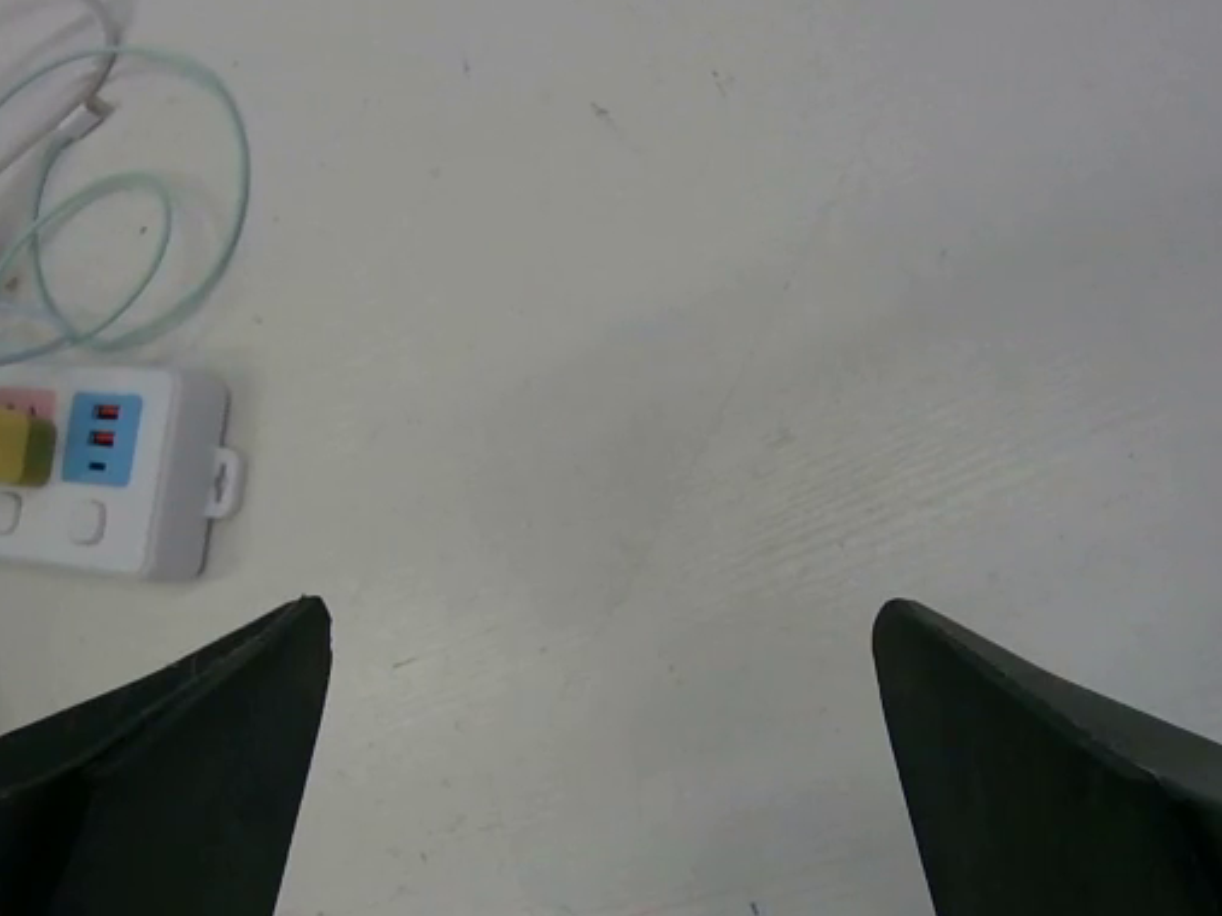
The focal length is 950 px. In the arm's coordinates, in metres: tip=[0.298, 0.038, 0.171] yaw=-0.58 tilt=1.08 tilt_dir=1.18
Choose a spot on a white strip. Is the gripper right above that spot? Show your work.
White strip: at (124, 526)
Going straight down, the gripper lands at: (770, 652)
Error right in the picture ≈ -0.224 m
Error up in the picture ≈ 0.045 m
Picture right, in the arm's axes = (cos(yaw), sin(yaw)) = (cos(-0.58), sin(-0.58)) = (0.836, -0.548)
Picture up, in the arm's axes = (-sin(yaw), cos(yaw)) = (0.548, 0.836)
Move = error right · picture right + error up · picture up = -0.224 · (0.836, -0.548) + 0.045 · (0.548, 0.836) = (-0.163, 0.160) m
New position = tip + move = (0.298, 0.038) + (-0.163, 0.160) = (0.135, 0.198) m
Distance to move = √((-0.163)² + 0.160²) = 0.228 m
Lined up (within 0.02 m)? 0.228 ≥ 0.02, so no
